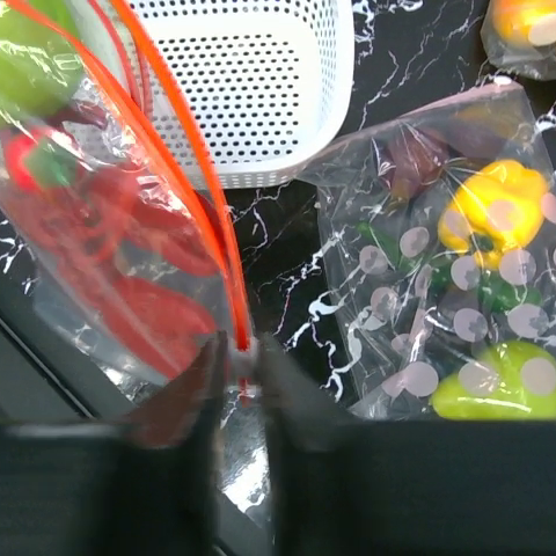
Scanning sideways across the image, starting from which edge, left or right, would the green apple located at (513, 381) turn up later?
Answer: left
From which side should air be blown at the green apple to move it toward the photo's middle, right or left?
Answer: right
